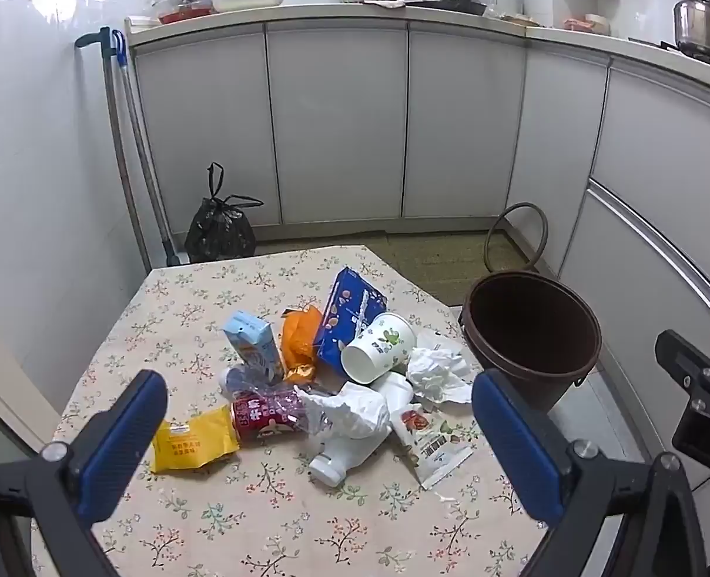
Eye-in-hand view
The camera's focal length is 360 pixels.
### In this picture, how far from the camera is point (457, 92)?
~93.7 centimetres

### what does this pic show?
A gripper with blue-padded fingers is facing a heap of mixed litter on a table in a kitchen.

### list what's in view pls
A pile of used packaging with a paper cup, bottles, wrappers, cartons and crumpled tissues, plus a table, a brown bucket, a black plastic bag, two long poles, grey cabinets and the gripper's blue-padded fingers.

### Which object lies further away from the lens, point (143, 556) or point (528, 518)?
point (528, 518)

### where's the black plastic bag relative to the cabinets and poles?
It's on the floor in front of the grey cabinets, next to the two long poles.

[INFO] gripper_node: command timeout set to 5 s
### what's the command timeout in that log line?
The command timeout is set to 5 s.

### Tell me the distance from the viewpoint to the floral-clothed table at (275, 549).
~29.7 centimetres

